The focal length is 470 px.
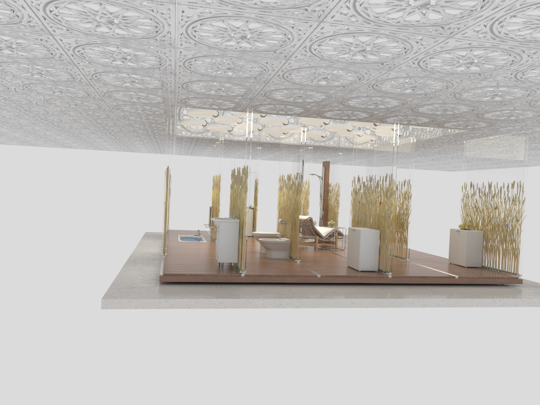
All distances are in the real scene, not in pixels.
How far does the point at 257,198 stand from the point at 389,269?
6.26m

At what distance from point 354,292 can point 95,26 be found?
503 cm

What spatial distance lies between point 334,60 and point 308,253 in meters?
5.77

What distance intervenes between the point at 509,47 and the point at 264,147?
11.1 metres

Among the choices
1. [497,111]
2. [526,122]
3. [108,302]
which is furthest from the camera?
[526,122]

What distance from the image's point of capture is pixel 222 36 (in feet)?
15.0

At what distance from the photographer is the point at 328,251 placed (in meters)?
10.9

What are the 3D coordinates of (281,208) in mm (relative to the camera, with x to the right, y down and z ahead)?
(249, 133, 10254)

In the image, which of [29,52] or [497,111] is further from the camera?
[497,111]

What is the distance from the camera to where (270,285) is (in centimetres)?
740

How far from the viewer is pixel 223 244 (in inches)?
301

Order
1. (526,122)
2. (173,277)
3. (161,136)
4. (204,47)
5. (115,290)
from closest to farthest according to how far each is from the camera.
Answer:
(204,47)
(115,290)
(173,277)
(526,122)
(161,136)

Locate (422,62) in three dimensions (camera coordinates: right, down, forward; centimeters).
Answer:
(167, -153, 511)

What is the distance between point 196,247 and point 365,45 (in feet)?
22.7

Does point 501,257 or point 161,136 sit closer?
point 501,257

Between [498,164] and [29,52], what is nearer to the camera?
[29,52]

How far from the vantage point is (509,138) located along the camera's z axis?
8.71 m

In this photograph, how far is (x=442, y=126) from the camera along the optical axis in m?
9.39

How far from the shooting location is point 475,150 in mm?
9660

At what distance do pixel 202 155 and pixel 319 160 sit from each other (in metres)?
5.00

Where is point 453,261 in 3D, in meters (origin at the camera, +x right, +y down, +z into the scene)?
(3.79, 1.21, 9.63)

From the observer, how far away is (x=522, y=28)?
13.2ft

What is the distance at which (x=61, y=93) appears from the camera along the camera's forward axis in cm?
783
